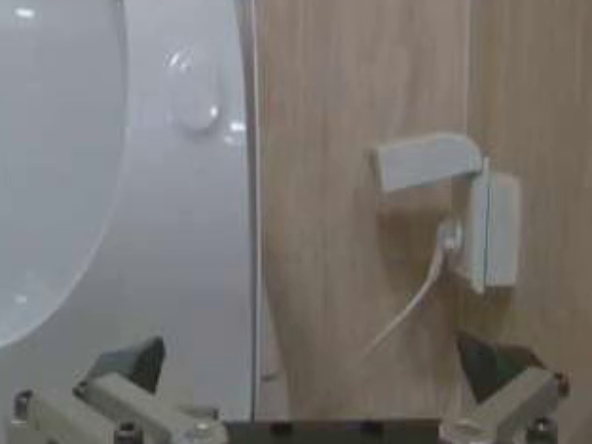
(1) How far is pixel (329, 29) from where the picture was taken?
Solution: Depth: 74.8 centimeters.
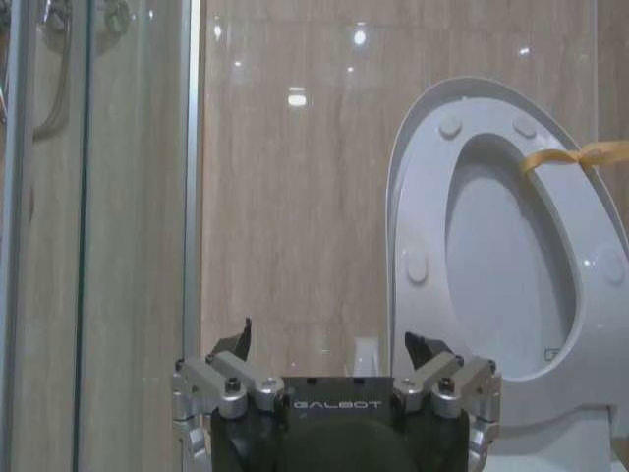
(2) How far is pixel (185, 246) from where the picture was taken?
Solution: Depth: 74.2 centimeters.
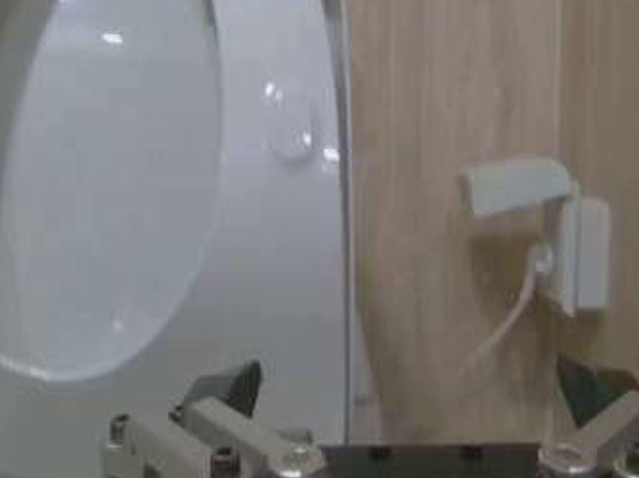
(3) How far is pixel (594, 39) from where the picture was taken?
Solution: Depth: 72.9 centimeters.
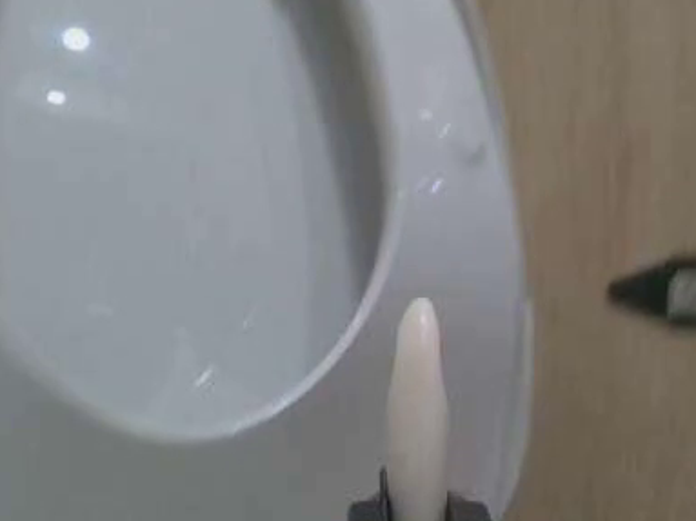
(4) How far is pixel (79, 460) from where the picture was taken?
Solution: Depth: 21.1 centimeters.
